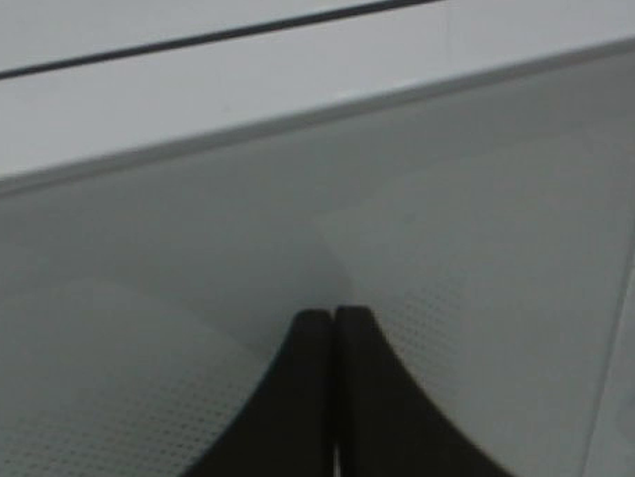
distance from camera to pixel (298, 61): 115 millimetres
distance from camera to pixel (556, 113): 120 millimetres
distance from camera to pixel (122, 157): 98 millimetres
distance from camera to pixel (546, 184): 129 millimetres
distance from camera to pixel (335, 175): 111 millimetres
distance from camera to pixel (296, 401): 89 millimetres
